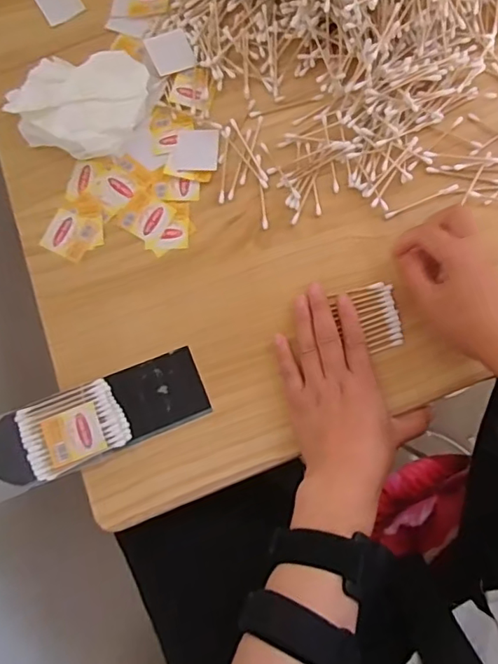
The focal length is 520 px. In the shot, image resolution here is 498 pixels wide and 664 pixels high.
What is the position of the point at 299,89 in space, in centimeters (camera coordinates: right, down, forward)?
(4.9, -23.4, 47.2)

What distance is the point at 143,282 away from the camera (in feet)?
1.55

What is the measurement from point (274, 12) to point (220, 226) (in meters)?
0.23

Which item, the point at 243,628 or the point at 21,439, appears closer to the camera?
the point at 243,628

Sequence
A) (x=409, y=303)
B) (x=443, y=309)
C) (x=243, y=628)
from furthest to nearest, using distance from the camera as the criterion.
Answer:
(x=409, y=303) > (x=443, y=309) > (x=243, y=628)

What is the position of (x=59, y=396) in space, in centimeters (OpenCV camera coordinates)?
(-15.2, 4.9, 46.5)

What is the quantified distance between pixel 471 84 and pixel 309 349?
29.8 centimetres

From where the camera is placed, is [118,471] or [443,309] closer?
[443,309]

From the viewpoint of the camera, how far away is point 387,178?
44.0cm

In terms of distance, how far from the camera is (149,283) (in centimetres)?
47.1

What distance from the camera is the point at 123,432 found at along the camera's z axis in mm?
452

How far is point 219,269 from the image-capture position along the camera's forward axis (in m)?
0.46

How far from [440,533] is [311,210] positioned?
1.052 ft

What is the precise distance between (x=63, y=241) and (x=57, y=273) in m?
0.03

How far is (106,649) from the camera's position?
2.078ft

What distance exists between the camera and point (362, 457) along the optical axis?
0.37 meters

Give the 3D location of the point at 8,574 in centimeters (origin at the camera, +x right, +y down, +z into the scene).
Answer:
(-22.9, 23.2, 57.8)

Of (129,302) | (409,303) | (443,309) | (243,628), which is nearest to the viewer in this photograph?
(243,628)

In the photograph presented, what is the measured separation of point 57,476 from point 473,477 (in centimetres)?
36.2

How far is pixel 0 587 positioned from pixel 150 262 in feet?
1.15

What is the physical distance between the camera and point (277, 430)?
17.55 inches

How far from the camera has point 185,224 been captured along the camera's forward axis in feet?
1.55

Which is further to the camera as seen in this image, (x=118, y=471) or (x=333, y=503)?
(x=118, y=471)
